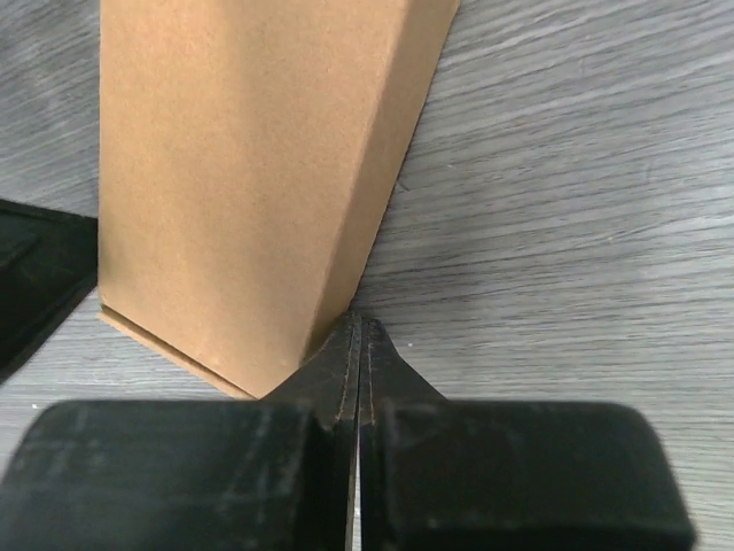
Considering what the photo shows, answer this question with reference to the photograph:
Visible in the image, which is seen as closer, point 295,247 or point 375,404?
point 375,404

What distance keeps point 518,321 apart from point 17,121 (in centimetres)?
20.9

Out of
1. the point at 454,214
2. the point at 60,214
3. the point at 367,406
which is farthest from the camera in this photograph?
the point at 60,214

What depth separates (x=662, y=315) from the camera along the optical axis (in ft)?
0.381

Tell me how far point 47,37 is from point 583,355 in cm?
21.2

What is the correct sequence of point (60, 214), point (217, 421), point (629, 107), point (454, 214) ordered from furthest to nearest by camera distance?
point (60, 214) → point (454, 214) → point (629, 107) → point (217, 421)

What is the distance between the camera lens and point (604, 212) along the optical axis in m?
0.113

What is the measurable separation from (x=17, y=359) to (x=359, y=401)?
10.8 centimetres

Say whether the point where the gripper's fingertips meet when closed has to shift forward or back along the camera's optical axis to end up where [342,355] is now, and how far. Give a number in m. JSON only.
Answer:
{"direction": "back", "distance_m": 0.041}

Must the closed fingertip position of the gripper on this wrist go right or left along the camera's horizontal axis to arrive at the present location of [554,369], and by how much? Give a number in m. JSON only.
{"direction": "right", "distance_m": 0.058}

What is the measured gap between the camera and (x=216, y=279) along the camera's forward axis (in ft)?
0.442

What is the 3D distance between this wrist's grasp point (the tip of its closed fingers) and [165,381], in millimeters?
108

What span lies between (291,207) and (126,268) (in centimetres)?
7.3

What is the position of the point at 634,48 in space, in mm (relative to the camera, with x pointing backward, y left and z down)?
(-100, -60, -51)

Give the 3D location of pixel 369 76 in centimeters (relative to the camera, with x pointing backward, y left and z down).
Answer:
(-9.6, 0.0, -4.2)

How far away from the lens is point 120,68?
0.123m

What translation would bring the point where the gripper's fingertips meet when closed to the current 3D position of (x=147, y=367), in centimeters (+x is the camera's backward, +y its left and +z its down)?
(-5.5, 9.9, 2.4)

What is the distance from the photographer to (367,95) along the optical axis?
3.82 inches

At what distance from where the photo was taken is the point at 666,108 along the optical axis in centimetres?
10.1

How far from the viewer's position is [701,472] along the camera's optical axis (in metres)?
0.126

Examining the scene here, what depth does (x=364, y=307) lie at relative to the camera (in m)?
0.150

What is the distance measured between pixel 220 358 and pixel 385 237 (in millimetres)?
67

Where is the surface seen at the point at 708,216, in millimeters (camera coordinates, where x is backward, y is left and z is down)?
(-105, -80, -14)

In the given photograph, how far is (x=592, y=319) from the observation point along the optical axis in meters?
0.123

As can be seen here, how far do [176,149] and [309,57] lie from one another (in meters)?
0.049

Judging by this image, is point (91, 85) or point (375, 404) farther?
point (91, 85)

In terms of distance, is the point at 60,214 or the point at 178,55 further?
the point at 60,214
